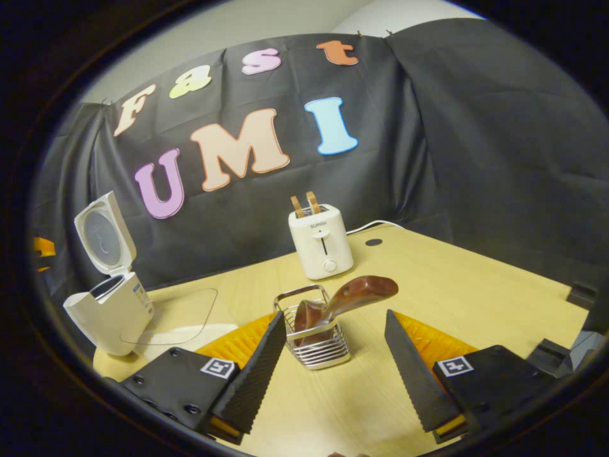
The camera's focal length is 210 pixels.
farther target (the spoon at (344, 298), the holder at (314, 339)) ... The holder.
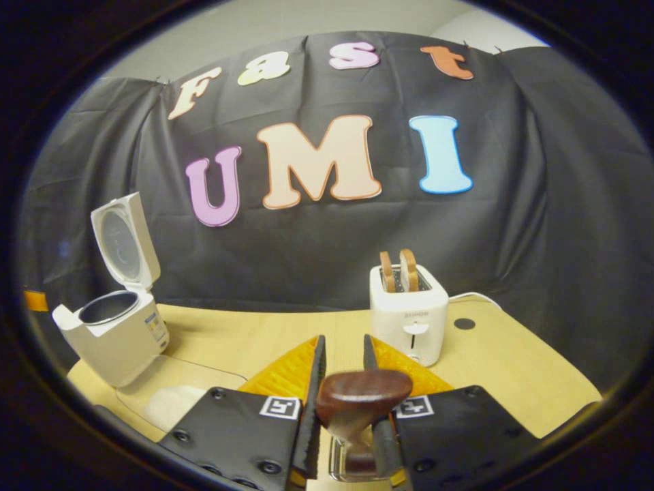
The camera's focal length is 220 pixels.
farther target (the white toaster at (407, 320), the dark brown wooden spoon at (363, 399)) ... The white toaster.
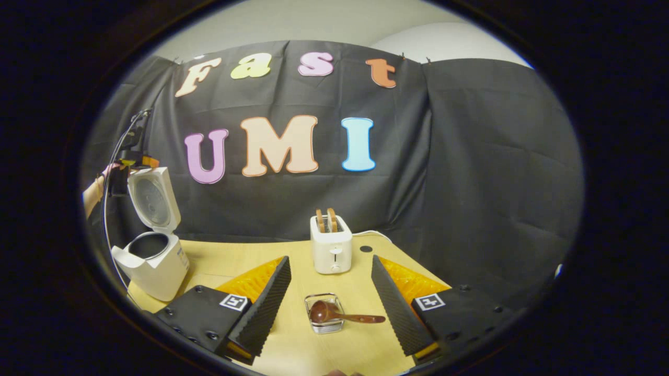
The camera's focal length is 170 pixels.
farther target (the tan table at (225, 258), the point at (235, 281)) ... The tan table at (225, 258).
